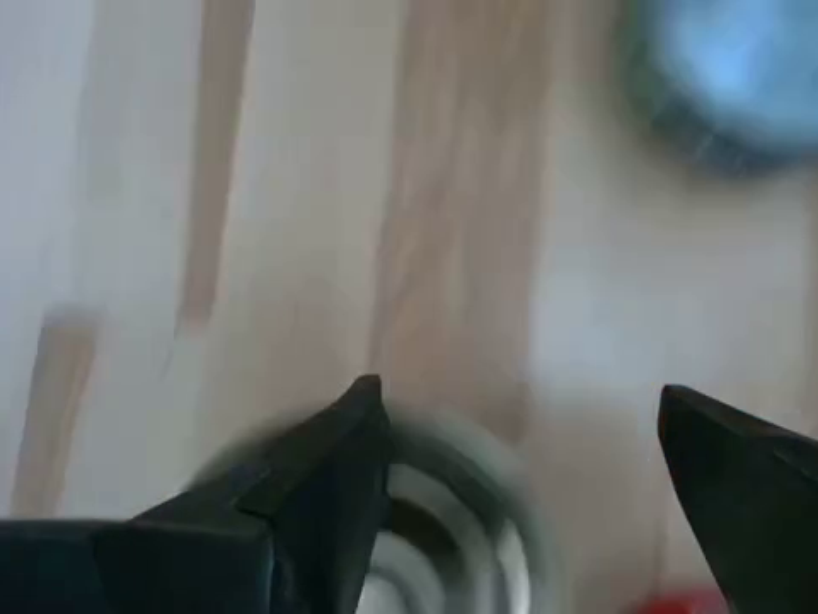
As shown by the wrist cam, the gripper reaches the silver-lidded tin @ (771, 82) in aim by moving up.
